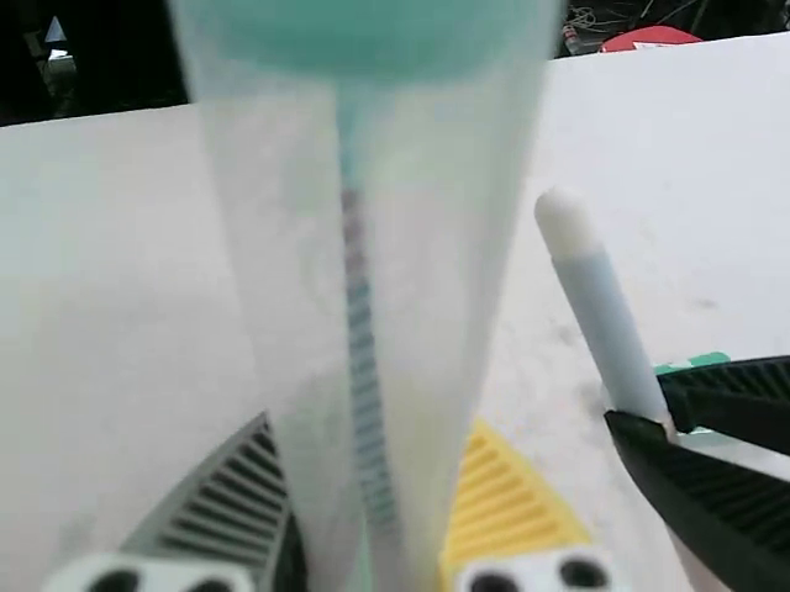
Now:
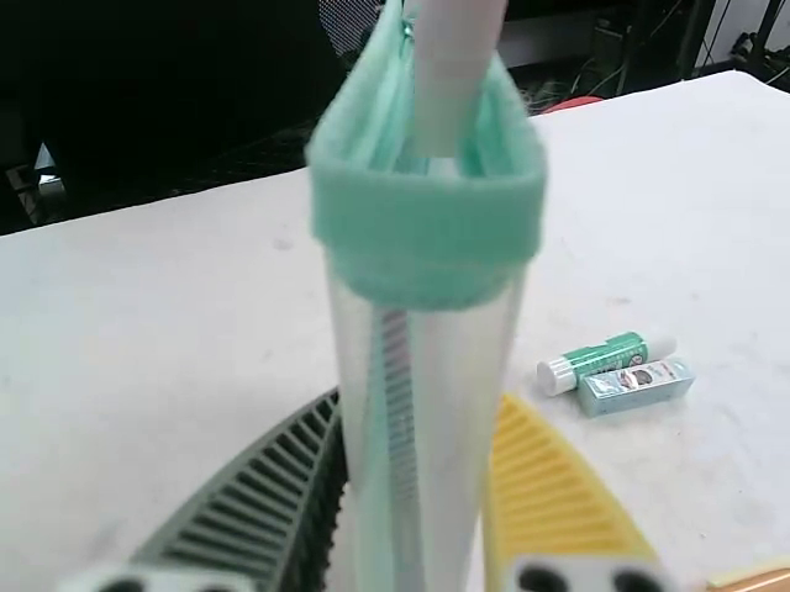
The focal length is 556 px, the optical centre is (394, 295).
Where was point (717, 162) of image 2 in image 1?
out of view
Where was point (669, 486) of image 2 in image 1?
hidden
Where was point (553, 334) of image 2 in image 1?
hidden
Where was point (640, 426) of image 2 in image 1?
hidden
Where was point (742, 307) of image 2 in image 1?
out of view
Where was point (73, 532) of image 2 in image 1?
[48, 519]
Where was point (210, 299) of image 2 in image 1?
[227, 241]
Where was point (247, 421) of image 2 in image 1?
[259, 403]
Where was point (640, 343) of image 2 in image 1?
hidden
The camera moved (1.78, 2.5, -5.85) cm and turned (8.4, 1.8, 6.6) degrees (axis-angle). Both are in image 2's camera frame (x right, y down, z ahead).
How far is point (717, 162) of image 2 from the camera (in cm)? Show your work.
Match in image 1: out of view, so can't triangulate
Depth by eye ≈ 50.4 cm
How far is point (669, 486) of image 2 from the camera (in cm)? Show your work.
Match in image 1: hidden, so can't triangulate
Depth by eye ≈ 26.7 cm
